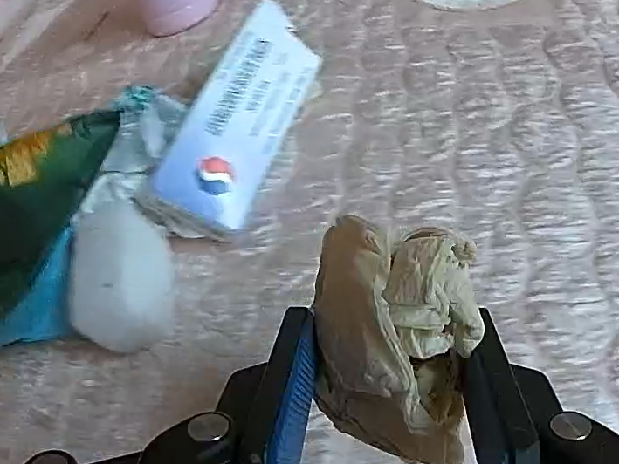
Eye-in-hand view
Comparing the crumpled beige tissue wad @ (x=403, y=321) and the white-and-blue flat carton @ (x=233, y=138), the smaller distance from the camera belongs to the crumpled beige tissue wad.
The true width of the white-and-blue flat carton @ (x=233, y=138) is 5 cm.
